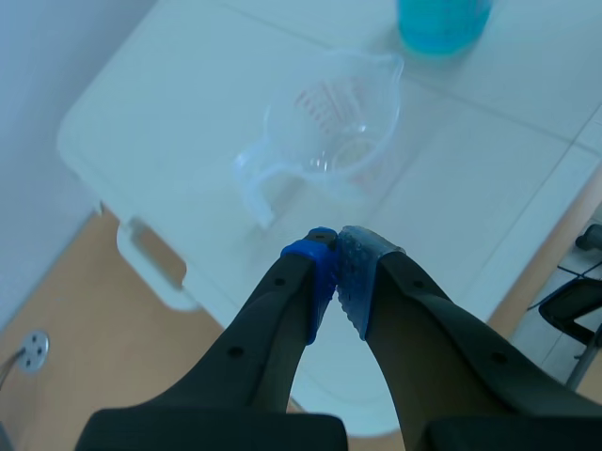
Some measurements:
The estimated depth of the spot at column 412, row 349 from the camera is 8.7 centimeters.
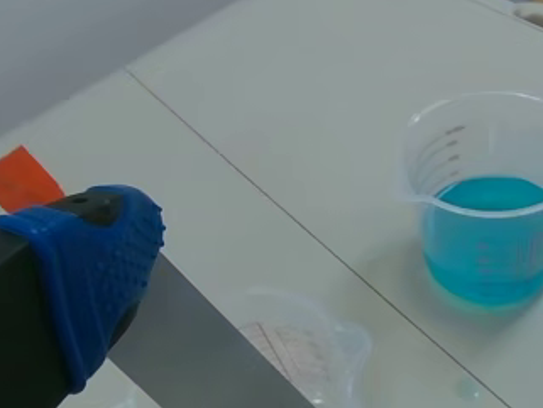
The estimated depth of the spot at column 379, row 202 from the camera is 42.3 centimeters.
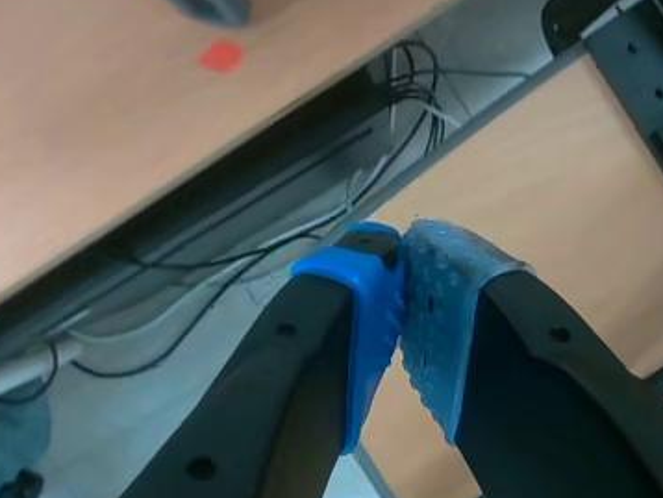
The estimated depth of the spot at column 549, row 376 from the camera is 8.7 centimeters.
